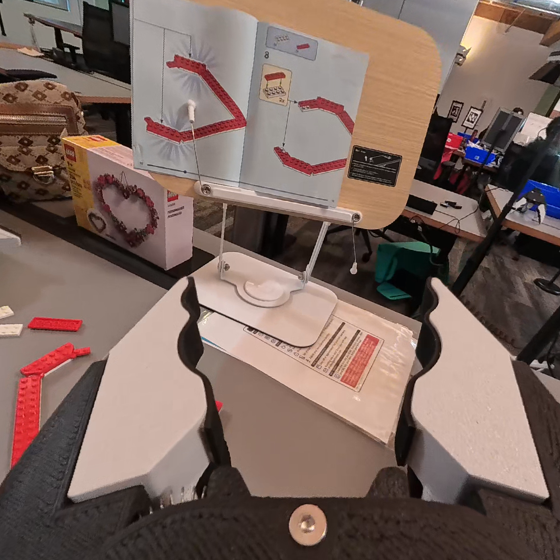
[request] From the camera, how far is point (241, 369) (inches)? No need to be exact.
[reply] 15 inches
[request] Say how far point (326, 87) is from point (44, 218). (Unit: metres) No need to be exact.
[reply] 0.50 metres
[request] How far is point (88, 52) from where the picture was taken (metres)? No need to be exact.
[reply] 3.69 metres
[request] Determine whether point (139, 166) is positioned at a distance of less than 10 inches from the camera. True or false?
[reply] false
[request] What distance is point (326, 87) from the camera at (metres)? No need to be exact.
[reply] 0.38 metres
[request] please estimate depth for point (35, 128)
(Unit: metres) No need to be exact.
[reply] 0.59 metres
